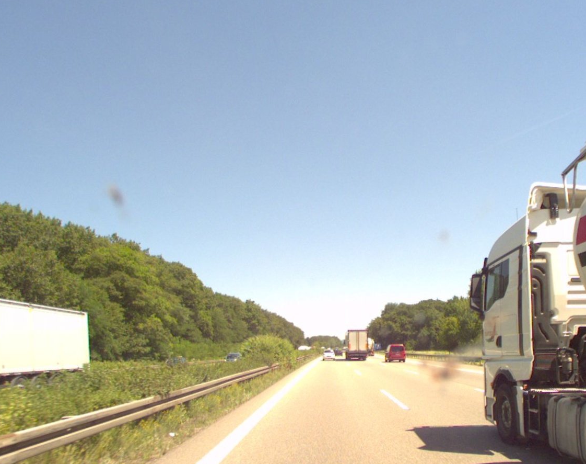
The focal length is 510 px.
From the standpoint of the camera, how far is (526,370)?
6.77m

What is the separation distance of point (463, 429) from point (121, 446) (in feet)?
19.3

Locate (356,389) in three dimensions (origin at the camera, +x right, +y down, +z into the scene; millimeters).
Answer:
(2283, 5627, 17525)

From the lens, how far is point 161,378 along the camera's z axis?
9.76 m

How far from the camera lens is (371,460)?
246 inches

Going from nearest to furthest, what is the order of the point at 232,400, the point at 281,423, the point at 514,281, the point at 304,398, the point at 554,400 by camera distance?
the point at 554,400 < the point at 514,281 < the point at 281,423 < the point at 232,400 < the point at 304,398

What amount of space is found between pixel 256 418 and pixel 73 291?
53.7 metres

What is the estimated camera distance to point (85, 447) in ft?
21.7

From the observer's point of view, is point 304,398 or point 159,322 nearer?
point 304,398

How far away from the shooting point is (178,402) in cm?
1015

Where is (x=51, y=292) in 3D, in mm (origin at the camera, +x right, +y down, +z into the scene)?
(-25607, 6719, 55245)

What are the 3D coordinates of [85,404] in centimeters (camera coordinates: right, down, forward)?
(-318, 260, 755)

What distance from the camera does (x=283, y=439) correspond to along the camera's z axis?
26.1ft

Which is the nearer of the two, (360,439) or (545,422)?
(545,422)

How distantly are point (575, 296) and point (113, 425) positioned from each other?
657 centimetres

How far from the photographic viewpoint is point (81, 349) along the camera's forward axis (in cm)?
2386

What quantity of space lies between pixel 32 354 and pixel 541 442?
768 inches

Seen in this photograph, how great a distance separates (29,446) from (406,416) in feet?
25.4

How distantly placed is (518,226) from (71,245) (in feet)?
250

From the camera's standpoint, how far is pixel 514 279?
7665mm

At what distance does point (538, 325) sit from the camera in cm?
645

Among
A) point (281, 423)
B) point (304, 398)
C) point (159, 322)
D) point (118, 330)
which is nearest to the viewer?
point (281, 423)
